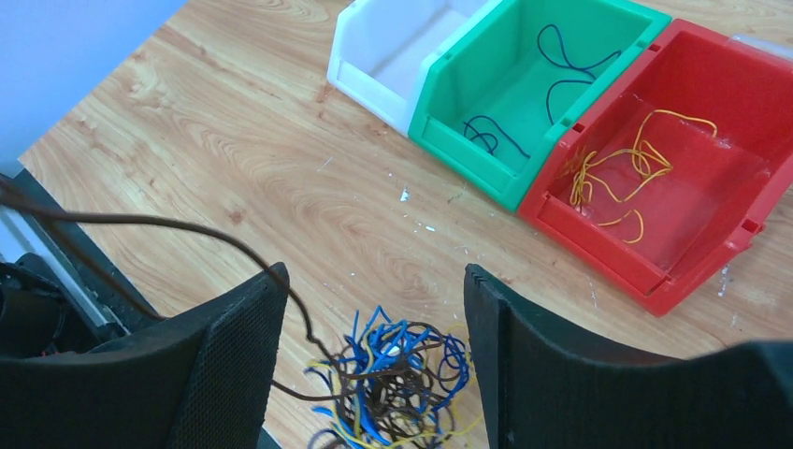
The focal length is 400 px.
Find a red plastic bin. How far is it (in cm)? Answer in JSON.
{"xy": [700, 75], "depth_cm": 30.2}
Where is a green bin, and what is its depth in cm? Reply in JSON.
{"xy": [508, 94], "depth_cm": 39.2}
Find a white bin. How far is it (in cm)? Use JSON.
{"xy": [395, 36], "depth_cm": 43.5}
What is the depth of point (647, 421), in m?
0.048
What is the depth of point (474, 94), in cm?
38.3
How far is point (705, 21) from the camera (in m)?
0.382
